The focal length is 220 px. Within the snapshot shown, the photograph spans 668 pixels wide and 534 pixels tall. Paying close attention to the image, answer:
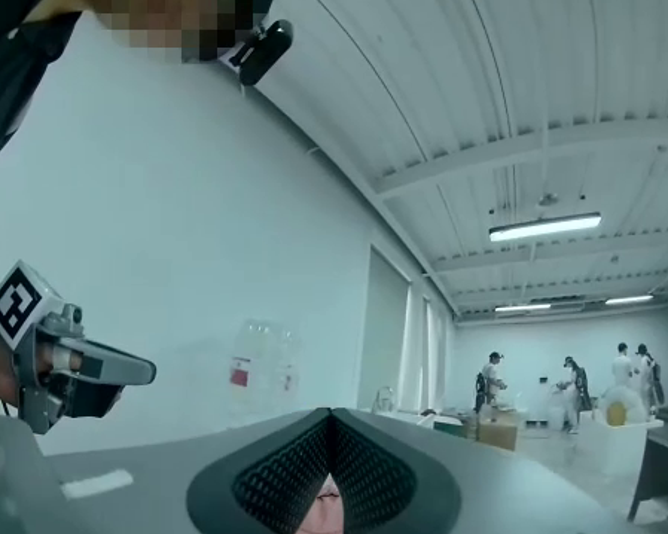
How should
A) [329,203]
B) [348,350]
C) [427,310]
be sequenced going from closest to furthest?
[348,350] < [329,203] < [427,310]

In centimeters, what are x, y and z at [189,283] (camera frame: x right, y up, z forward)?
(-62.3, -5.6, 87.8)

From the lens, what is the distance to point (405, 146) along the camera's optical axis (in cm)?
177.0

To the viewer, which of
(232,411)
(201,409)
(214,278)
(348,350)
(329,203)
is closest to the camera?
(232,411)

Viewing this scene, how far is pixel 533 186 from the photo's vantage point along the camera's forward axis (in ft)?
5.729

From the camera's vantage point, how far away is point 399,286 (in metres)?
3.099

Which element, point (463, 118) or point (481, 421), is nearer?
point (463, 118)

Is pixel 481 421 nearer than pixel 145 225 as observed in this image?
No

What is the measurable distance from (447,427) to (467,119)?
9.509ft

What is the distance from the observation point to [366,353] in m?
2.003

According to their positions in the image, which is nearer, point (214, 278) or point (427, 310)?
point (214, 278)

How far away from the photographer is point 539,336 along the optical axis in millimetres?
3369

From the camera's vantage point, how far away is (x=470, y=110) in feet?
4.428

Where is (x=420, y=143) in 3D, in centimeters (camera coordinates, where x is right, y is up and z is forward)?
(69.6, 103.2, 171.2)

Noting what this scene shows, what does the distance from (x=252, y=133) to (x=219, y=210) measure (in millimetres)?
638

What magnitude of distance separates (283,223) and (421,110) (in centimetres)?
129.6

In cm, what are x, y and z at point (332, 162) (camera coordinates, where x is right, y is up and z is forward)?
(-1.5, 95.4, 200.6)

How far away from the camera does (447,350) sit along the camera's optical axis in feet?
12.698

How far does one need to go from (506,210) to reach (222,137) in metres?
2.700

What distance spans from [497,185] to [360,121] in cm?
142.2

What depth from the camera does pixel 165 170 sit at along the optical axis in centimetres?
87.8

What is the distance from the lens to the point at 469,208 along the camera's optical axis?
7.459 feet

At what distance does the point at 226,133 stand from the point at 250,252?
28.73 inches
